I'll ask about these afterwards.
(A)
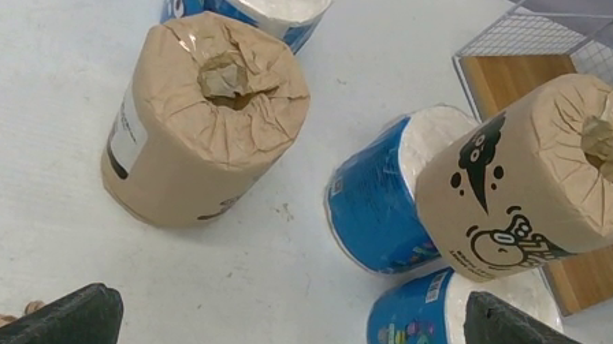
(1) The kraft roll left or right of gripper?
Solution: left
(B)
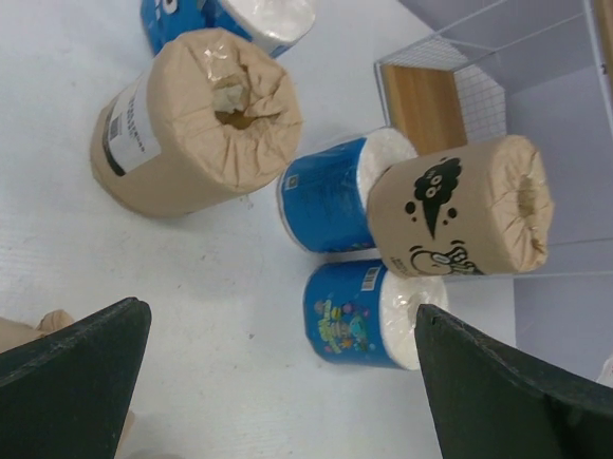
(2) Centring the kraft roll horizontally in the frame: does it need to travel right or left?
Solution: right
